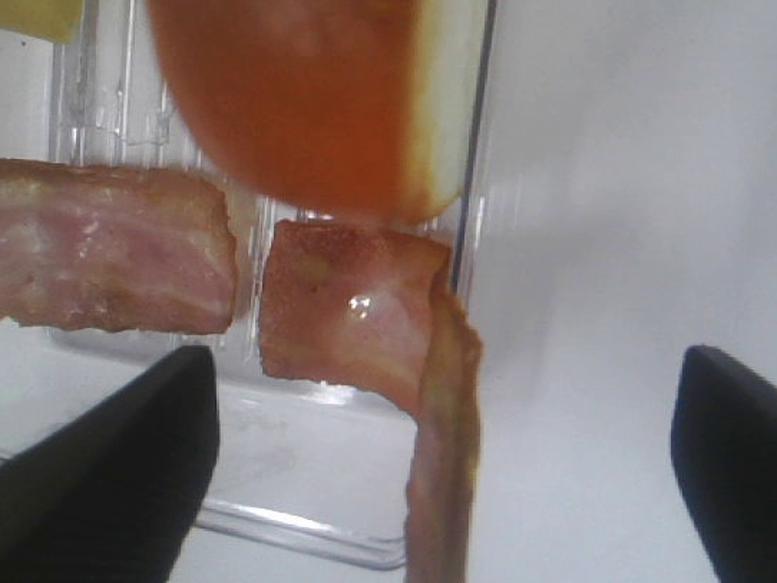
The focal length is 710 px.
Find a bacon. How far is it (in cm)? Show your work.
Location: (112, 249)
Opposite edges: (108, 330), (114, 168)
Size in the image = √((114 − 108)² + (330 − 168)²) = 162 px
True size ≈ 4.4 cm
Distance from the camera = focal length × true size ÷ size in the image = 710 × 4.4 ÷ 162 = 19.3 cm
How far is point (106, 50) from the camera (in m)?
0.193
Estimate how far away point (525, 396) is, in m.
0.185
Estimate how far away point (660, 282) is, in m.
0.176
